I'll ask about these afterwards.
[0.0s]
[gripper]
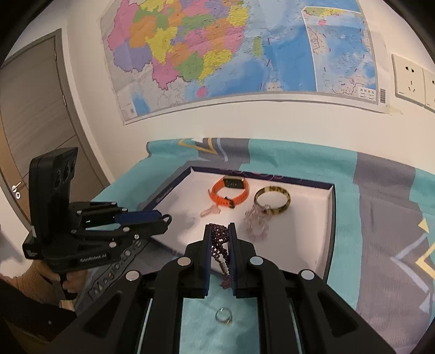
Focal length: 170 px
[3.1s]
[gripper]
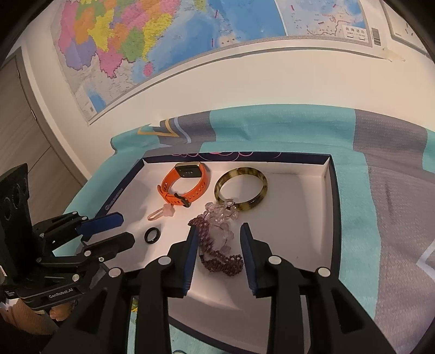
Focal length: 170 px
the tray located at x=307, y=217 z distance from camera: 0.14 m
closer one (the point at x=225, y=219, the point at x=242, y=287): The point at x=242, y=287
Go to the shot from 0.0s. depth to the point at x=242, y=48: 0.26 m
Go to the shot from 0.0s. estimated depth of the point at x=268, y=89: 0.29 m
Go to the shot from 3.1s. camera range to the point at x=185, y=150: 0.32 m
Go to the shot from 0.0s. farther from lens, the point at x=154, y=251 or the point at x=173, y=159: The point at x=173, y=159
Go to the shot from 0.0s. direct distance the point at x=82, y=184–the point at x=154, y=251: 1.33 m
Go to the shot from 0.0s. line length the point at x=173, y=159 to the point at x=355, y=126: 0.51 m
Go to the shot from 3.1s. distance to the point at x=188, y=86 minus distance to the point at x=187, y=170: 0.05 m
